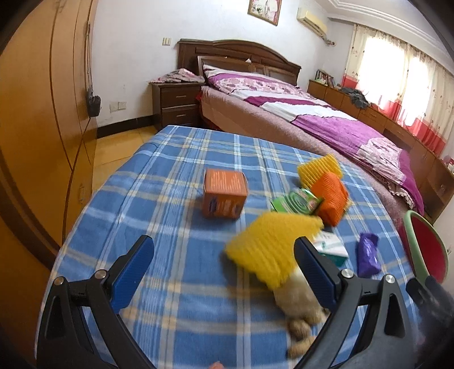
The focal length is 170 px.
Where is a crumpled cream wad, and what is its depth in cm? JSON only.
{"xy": [301, 298], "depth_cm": 11.5}
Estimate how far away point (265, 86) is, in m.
1.668
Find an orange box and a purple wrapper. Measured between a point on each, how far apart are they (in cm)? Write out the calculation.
Orange box: pixel (224, 196), depth ~ 19.3 cm
Purple wrapper: pixel (367, 255), depth ~ 16.6 cm
Difference across the image ~ 21.5 cm
Depth difference = 19.3 - 16.6 = 2.7 cm
Distance = sqrt(difference across the image**2 + depth difference**2) = sqrt(21.5**2 + 2.7**2) = 21.7 cm
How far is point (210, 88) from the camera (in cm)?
145.9
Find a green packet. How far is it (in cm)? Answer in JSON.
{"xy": [295, 201], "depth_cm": 22.6}
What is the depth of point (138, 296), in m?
0.127
